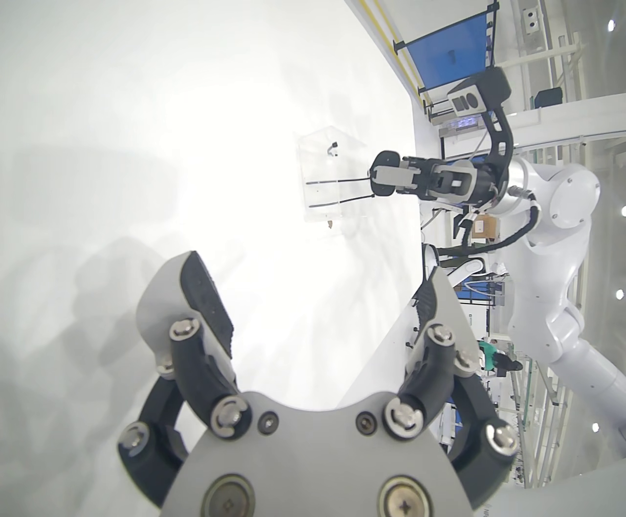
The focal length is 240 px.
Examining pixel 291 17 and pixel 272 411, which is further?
pixel 291 17

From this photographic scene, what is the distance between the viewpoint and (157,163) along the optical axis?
0.434ft

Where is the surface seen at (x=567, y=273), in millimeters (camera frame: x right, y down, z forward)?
(345, 20, 300)

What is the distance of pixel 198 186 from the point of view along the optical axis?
154 millimetres

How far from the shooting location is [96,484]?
10.0 centimetres

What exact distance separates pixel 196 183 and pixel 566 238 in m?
0.43

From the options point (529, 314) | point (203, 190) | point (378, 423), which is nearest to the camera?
point (378, 423)

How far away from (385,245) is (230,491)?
472 mm

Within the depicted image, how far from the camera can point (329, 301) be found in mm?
297

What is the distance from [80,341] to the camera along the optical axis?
0.10 metres

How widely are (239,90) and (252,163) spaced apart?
5.8 cm

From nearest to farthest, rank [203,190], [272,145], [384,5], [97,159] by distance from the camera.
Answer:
[97,159]
[203,190]
[272,145]
[384,5]

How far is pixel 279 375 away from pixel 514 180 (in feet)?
1.10

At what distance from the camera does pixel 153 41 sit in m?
0.13

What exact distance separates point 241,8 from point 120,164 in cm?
18.2

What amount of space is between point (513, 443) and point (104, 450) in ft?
0.57

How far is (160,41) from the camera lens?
0.13 m

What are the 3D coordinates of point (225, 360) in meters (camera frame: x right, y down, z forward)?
(-0.034, 0.037, 0.084)

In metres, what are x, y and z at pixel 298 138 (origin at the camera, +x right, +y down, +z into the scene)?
(-0.021, -0.128, 0.247)

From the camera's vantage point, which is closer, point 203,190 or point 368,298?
point 203,190

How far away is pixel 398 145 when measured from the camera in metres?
0.58

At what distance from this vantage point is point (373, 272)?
0.43 metres
